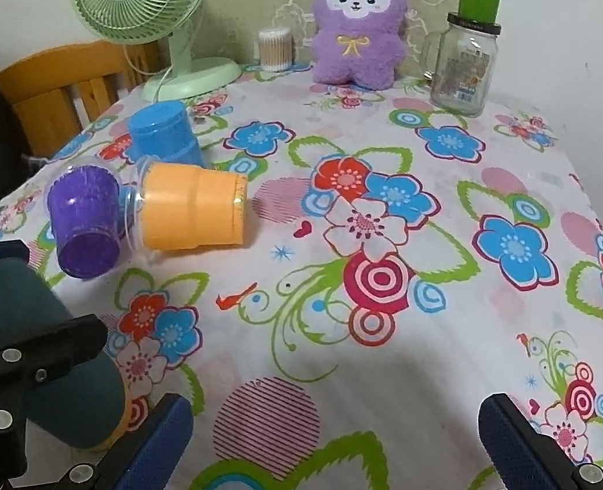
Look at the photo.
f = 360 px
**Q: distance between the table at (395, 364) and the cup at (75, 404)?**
Approximately 173 millimetres.

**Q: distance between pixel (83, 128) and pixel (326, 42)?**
Approximately 687 millimetres.

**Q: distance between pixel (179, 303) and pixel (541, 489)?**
Approximately 227 millimetres.

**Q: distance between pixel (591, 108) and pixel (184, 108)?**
Approximately 650 millimetres.

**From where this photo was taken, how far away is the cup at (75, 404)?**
Approximately 126 millimetres.

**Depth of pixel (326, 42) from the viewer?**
Approximately 458 millimetres.

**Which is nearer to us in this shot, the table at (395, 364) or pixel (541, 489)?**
Pixel (541, 489).

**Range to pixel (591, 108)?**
Approximately 453 millimetres.

